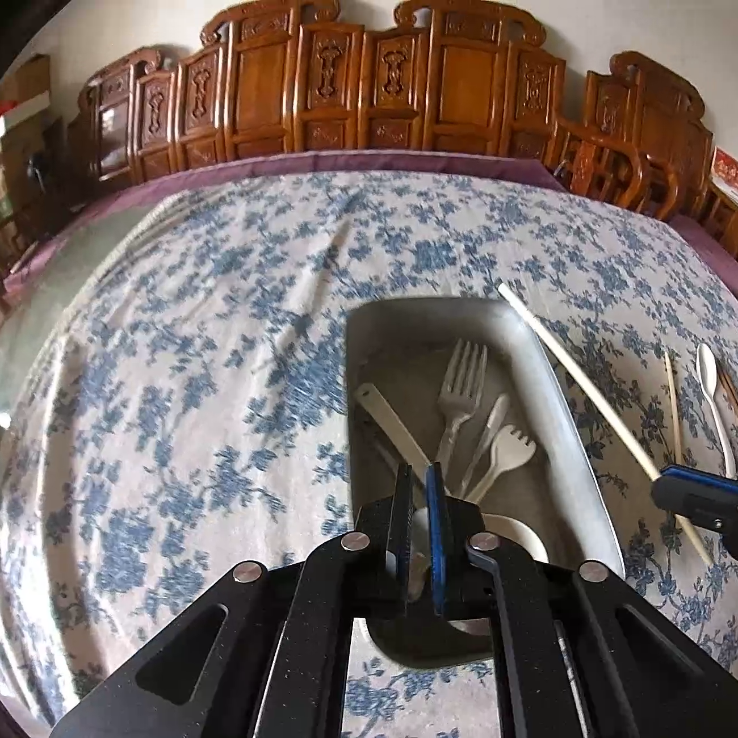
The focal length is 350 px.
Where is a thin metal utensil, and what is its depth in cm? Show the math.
Location: (464, 380)
Edges: (438, 405), (473, 414)
Apparent span = √((473 - 438)² + (414 - 405)²) = 36 px
Real span ≈ 2.5 cm
Depth = focal length · real span / apparent span = 350 · 2.5 / 36 = 24.3 cm
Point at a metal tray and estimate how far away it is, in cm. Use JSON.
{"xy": [398, 342], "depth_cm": 24.8}
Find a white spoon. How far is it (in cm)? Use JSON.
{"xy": [707, 372], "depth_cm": 29.2}
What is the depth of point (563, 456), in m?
0.188
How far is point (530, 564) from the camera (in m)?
0.070
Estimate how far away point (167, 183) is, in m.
0.815
